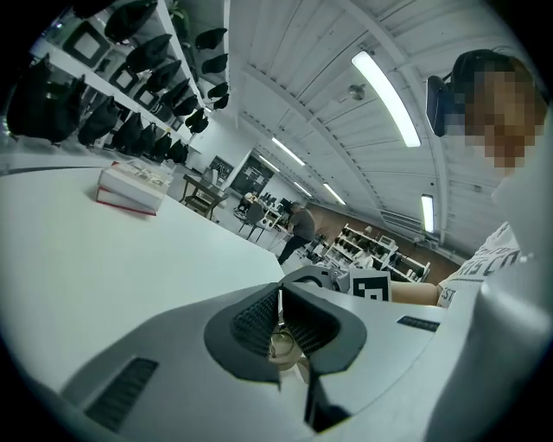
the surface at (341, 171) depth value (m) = 3.37
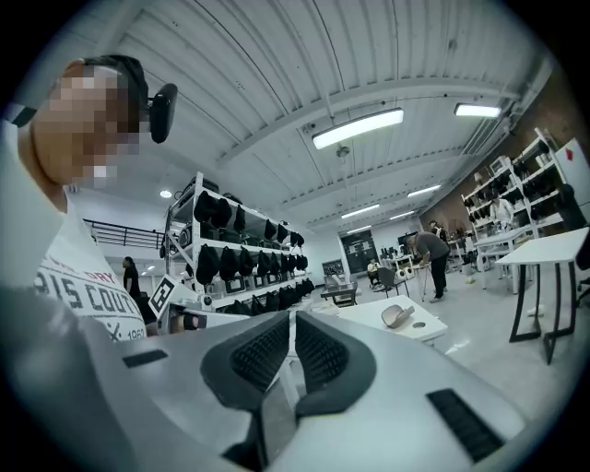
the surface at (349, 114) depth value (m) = 1.41
